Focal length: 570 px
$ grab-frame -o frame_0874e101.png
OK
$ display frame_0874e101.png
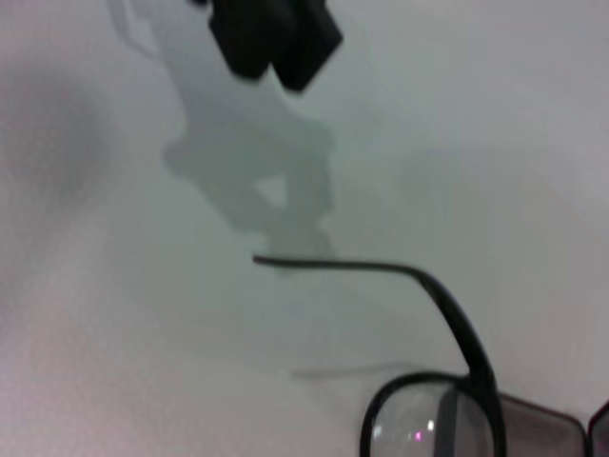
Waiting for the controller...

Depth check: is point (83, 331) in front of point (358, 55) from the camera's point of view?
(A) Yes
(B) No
(A)
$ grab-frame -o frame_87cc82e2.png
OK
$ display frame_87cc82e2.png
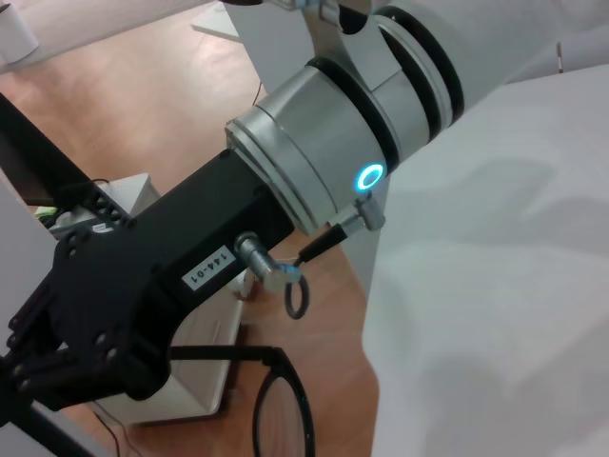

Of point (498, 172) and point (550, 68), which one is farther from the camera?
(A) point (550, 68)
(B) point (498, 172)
(A)
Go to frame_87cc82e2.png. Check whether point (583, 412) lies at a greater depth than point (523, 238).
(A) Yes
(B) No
(B)
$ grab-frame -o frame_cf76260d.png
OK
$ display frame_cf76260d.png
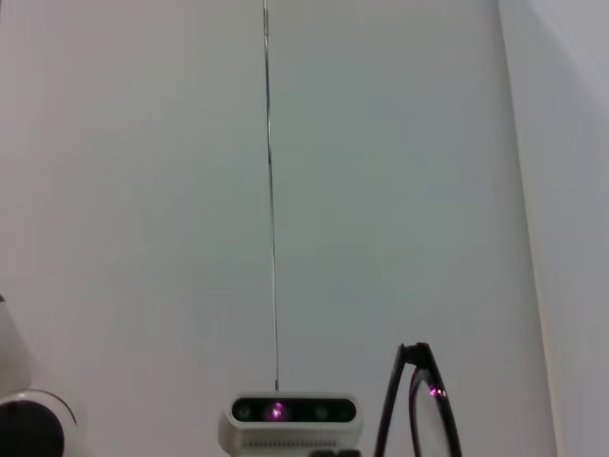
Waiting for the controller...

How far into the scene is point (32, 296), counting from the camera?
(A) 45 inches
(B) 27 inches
(B)
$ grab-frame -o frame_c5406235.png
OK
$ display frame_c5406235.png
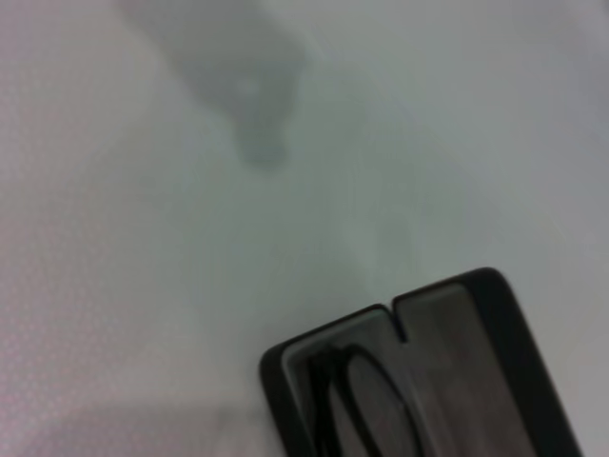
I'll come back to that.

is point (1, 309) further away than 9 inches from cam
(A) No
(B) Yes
(A)
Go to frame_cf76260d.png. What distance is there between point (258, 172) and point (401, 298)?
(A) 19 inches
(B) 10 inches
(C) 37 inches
(B)
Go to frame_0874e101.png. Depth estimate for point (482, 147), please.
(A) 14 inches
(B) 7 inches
(A)
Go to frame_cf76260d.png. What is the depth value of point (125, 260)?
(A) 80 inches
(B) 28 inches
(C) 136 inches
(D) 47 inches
(B)
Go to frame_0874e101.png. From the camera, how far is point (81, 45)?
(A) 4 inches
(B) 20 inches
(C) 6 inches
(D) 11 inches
(D)
